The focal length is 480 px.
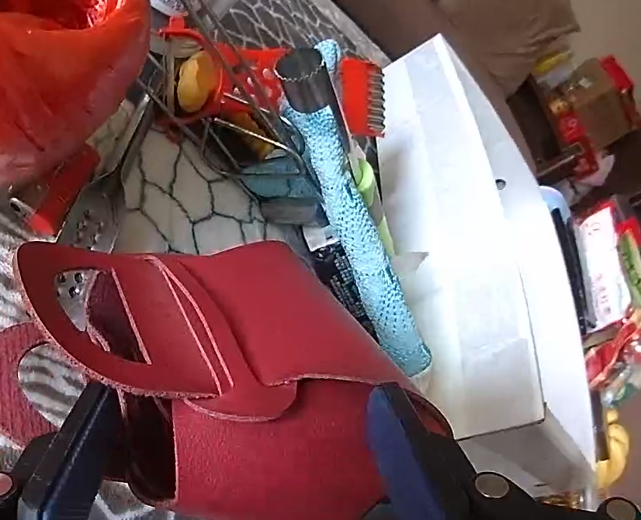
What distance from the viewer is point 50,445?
3.08 inches

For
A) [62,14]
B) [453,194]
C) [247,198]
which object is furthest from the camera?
[453,194]

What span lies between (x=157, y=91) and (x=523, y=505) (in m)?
0.239

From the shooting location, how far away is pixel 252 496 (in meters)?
0.107

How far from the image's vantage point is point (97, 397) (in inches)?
3.79

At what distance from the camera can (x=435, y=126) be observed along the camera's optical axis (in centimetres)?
38.4

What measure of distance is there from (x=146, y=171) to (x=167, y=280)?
0.320ft

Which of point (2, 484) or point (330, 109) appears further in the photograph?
point (330, 109)

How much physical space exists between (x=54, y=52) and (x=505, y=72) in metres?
1.764

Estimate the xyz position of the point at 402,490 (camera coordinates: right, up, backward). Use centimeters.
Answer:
(1.8, -4.5, -8.7)

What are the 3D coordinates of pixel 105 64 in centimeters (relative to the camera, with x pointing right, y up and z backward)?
(-5.9, 5.6, -11.7)

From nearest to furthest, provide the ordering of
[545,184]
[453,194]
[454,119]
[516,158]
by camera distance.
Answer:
[453,194] → [454,119] → [516,158] → [545,184]

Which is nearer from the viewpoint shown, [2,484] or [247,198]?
[2,484]

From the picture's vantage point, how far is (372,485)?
12.0 cm

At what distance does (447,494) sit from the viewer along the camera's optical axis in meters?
0.076

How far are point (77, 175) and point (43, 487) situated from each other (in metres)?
0.140

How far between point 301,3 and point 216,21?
9.70 inches

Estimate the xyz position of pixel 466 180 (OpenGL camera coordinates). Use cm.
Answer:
(10.7, 5.6, -33.2)

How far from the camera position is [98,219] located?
0.179 metres

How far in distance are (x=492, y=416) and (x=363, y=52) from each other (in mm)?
456

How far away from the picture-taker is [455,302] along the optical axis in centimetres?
29.3

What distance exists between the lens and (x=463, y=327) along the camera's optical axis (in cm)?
28.0
